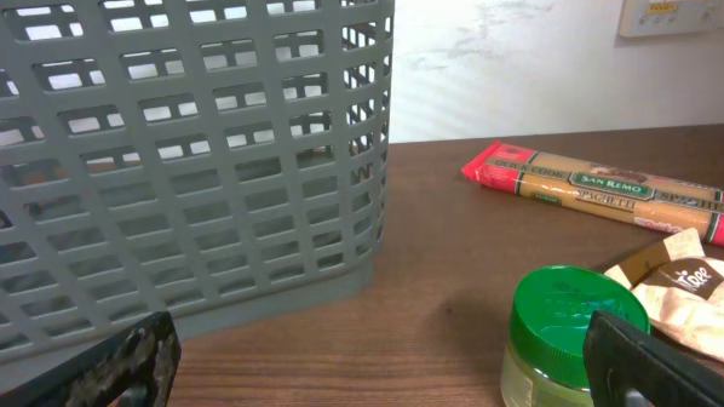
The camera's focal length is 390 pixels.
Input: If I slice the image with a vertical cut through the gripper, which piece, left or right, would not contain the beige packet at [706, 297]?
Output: left
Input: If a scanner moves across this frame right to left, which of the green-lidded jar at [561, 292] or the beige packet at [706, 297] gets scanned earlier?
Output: the beige packet
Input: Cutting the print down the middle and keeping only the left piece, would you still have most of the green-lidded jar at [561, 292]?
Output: no
